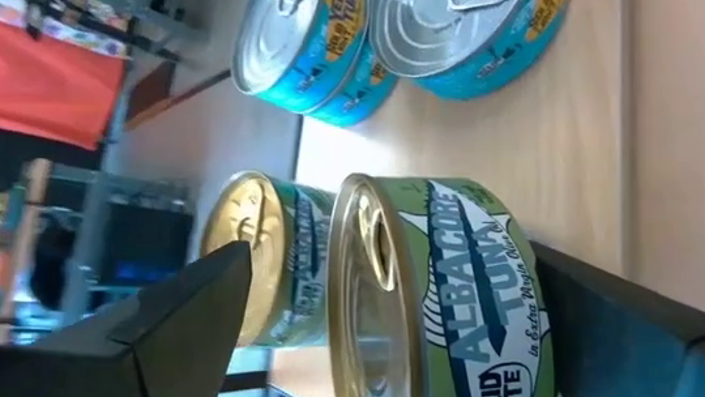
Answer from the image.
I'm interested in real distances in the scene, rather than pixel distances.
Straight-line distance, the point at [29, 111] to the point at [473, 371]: 4.7 metres.
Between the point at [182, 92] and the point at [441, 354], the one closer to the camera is the point at [441, 354].
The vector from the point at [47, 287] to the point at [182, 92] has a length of 1.6 metres.
